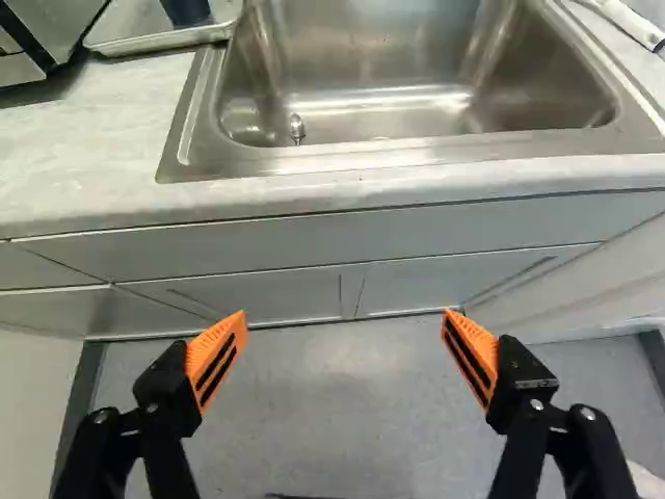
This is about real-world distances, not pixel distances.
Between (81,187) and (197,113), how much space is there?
0.519 ft

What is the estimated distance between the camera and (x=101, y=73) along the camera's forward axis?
360mm

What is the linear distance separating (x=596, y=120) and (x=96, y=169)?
2.166 ft

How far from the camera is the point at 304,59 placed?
55.4cm

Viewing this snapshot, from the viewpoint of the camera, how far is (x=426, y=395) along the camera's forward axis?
0.964 meters

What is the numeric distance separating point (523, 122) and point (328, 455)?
1.129 meters

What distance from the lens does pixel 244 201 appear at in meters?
0.272

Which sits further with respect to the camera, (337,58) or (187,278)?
(337,58)

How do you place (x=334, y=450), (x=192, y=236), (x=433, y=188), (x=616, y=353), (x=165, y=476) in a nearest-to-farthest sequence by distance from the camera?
(x=165, y=476)
(x=433, y=188)
(x=192, y=236)
(x=334, y=450)
(x=616, y=353)

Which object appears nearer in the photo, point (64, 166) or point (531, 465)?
point (531, 465)

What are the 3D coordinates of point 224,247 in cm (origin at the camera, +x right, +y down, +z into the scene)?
(-16.7, -1.7, 35.4)

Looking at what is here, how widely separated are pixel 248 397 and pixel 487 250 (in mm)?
973

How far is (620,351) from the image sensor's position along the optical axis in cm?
103.0

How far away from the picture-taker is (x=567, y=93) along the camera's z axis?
388 mm

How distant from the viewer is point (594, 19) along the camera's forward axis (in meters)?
0.404

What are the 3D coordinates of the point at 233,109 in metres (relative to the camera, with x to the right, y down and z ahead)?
(-0.165, -0.227, 0.373)

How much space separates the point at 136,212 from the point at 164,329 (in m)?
0.786

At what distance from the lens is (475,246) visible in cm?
43.9

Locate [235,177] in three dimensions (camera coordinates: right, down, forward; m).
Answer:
(-0.118, -0.091, 0.274)

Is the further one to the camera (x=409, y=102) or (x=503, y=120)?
(x=409, y=102)

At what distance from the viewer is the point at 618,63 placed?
1.130 feet

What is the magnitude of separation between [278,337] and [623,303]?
3.387ft

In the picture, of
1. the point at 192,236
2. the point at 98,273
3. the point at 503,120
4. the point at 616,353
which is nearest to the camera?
the point at 192,236
